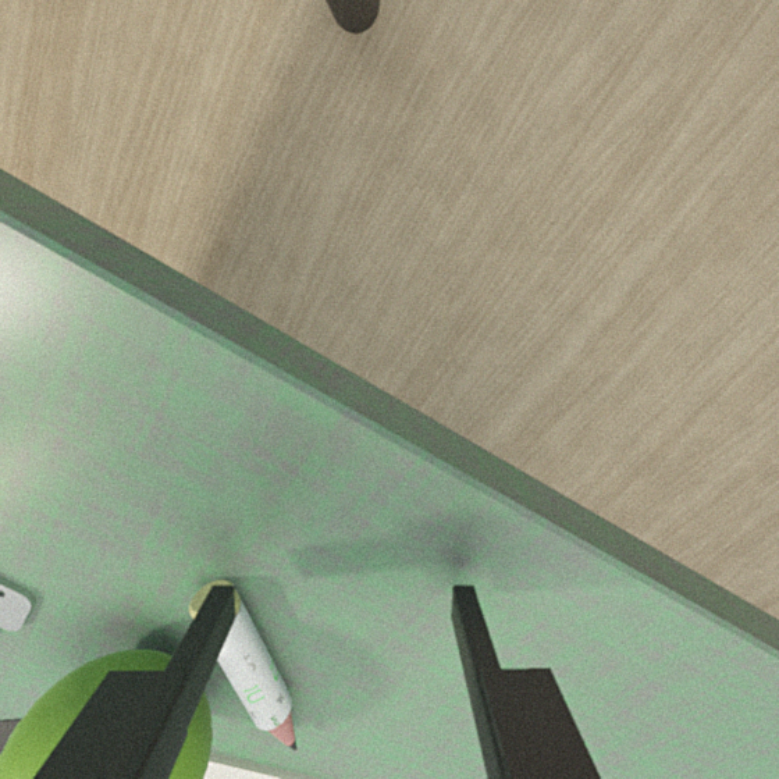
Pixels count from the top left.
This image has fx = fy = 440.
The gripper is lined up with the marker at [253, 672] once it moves 35 mm left and 38 mm down.
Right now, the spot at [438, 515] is 43 mm from the gripper tips.
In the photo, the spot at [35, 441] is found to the left of the gripper.
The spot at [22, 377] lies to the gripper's left.
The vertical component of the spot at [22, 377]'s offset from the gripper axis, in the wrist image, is 75 mm up.
